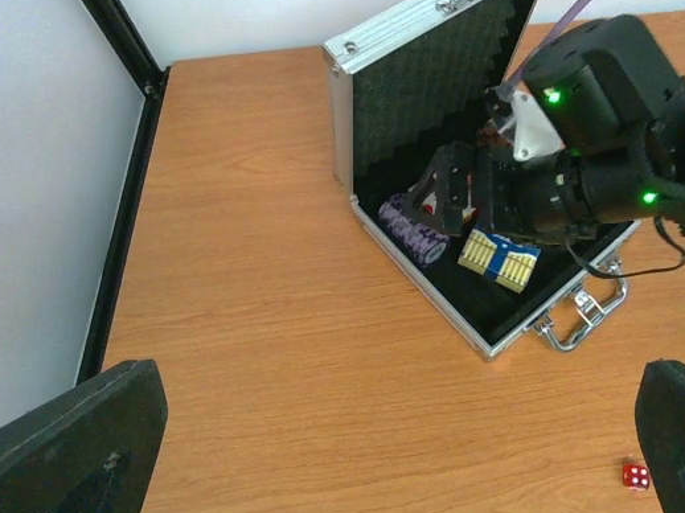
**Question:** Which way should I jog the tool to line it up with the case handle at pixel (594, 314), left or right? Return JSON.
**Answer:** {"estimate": "right"}

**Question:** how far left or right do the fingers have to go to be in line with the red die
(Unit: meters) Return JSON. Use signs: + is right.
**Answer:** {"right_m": 0.185}

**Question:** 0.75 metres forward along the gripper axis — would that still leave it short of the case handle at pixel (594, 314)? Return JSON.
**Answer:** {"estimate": false}

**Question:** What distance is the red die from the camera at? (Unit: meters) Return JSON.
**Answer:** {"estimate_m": 0.401}

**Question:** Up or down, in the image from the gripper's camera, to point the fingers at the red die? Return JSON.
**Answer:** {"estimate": "down"}

